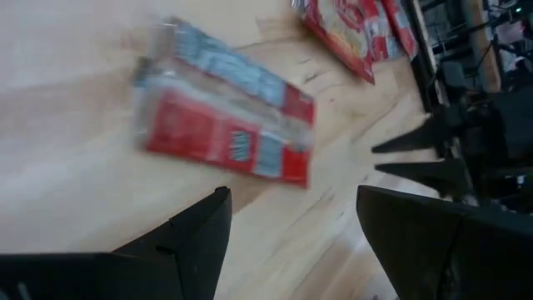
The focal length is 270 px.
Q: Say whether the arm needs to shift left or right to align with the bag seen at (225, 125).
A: left
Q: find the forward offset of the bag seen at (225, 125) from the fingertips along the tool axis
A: 0.120 m
